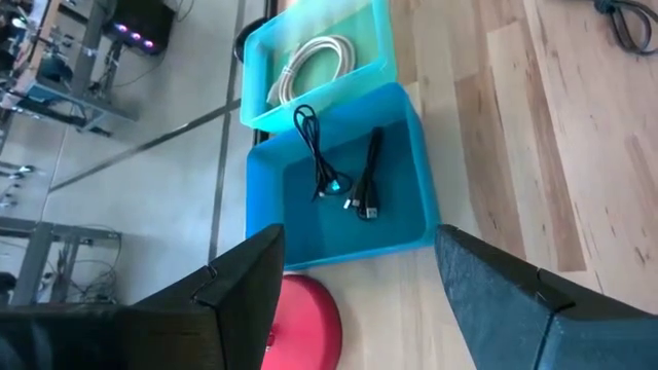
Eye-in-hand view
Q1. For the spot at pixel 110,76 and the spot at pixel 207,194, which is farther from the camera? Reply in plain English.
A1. Probably the spot at pixel 110,76.

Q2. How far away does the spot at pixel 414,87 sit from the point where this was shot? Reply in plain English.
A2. Its depth is about 0.44 m.

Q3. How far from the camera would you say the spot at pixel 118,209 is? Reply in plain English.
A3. Looks like 2.82 m.

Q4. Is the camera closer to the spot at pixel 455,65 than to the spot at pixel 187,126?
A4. Yes

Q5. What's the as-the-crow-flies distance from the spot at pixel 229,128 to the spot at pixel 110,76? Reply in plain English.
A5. They're about 1.86 m apart.

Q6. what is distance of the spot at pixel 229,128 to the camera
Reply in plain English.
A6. Looks like 2.18 m.

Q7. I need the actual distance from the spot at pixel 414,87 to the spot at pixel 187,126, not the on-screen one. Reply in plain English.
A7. About 2.43 m apart.

